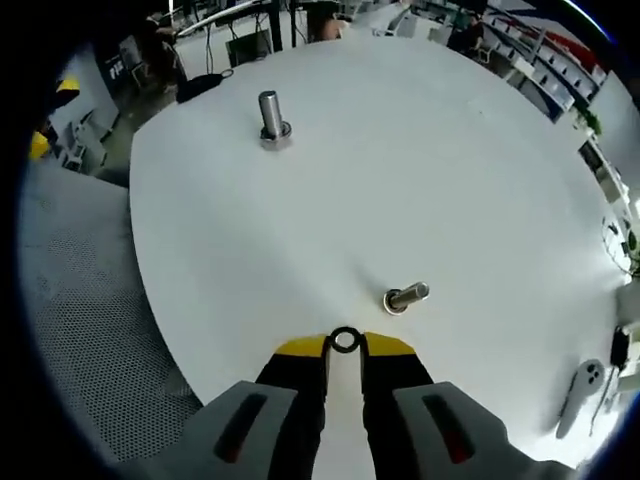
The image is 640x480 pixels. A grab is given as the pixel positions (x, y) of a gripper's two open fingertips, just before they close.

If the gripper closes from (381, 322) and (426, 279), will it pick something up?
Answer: Yes

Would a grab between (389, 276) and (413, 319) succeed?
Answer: Yes

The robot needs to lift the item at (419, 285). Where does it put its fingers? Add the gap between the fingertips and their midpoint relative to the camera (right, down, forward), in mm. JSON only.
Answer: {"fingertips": [[377, 265], [428, 328]], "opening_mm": 54, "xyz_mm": [44, 36, 126]}

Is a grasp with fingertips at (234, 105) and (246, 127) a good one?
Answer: No

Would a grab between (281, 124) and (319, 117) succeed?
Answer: No

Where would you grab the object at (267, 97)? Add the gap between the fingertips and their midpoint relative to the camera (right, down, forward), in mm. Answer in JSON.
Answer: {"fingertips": [[254, 125], [290, 116]], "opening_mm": 38, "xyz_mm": [-62, -120, 181]}

